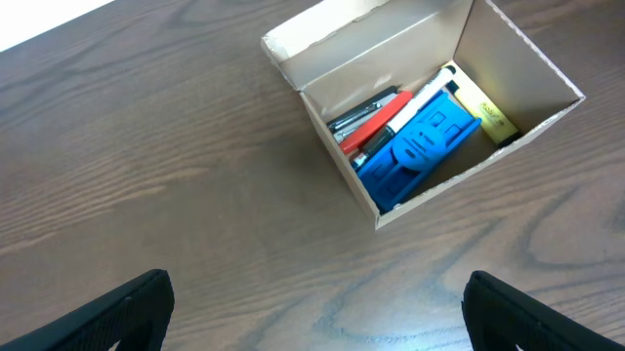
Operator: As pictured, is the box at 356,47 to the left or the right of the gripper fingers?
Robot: right
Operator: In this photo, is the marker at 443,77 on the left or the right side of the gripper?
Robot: right
